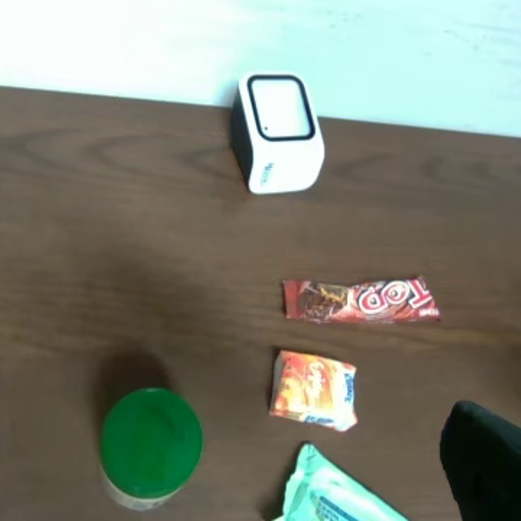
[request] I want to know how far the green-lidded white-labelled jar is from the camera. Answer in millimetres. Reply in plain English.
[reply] Close to 302 millimetres.
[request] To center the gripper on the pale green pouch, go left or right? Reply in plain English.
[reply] Right.
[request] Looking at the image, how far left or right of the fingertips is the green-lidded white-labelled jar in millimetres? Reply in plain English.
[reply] Maybe 41 millimetres to the left.
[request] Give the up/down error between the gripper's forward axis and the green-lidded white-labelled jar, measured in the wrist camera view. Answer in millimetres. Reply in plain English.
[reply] 158 millimetres down in the tool frame.
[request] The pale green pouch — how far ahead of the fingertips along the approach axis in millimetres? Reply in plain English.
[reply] Roughly 169 millimetres ahead of the tips.
